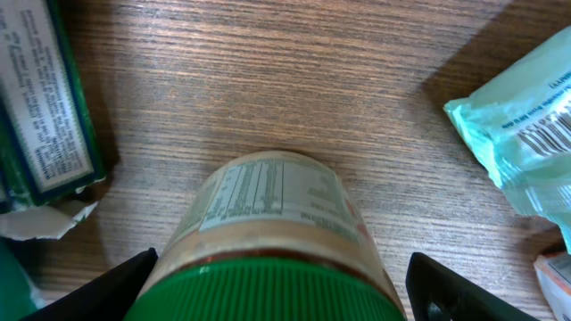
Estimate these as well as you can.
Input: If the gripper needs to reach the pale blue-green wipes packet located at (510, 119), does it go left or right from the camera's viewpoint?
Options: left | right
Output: right
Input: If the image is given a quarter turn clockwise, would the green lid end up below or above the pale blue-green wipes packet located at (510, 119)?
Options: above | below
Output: above
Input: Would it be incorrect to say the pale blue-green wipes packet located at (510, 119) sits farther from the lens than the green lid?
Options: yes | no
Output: no
